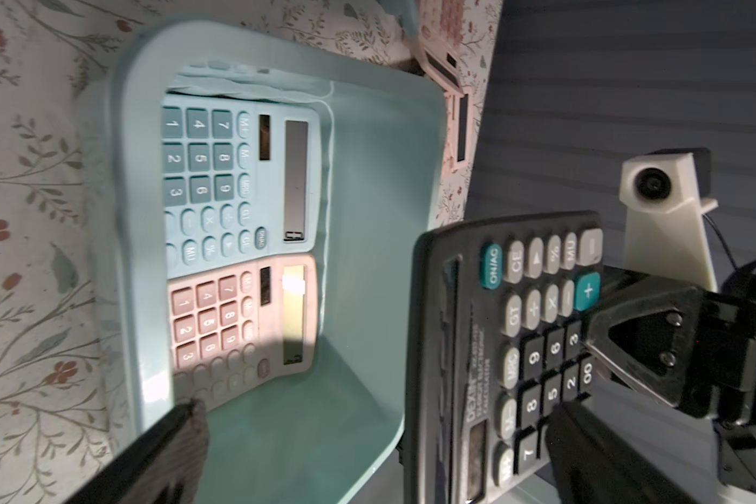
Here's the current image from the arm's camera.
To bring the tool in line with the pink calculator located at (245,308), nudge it left.
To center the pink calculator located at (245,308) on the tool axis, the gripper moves 11 cm left and 11 cm down.
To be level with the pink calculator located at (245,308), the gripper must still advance 18 cm.
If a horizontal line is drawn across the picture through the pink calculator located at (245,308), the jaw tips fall below it.
